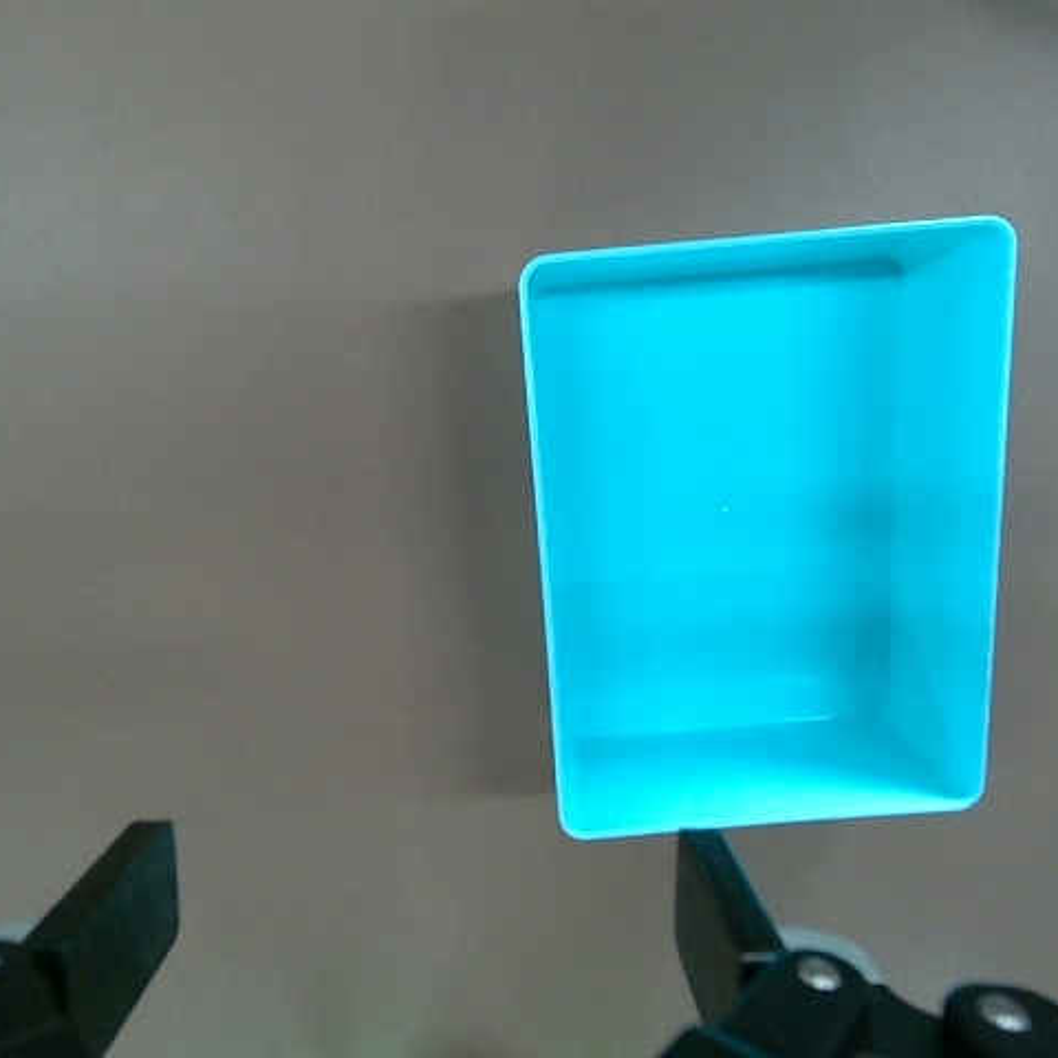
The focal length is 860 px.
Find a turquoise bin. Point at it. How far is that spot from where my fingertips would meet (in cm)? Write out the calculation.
Where the fingertips would meet: pixel (434, 843), depth ≈ 16.4 cm
Turquoise bin: pixel (772, 413), depth ≈ 53.0 cm
Forward = object depth − fingertip depth = 53.0 − 16.4 = 36.6 cm
Right of the fingertips ≈ 18.6 cm
Down from the fingertips ≈ -13.4 cm
Total distance = √(forward² + right² + down²) = √(36.6² + 18.6² + (-13.4)²) = 43.2 cm
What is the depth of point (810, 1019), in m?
0.096
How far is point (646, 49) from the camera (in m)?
0.482
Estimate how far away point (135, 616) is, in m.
0.565
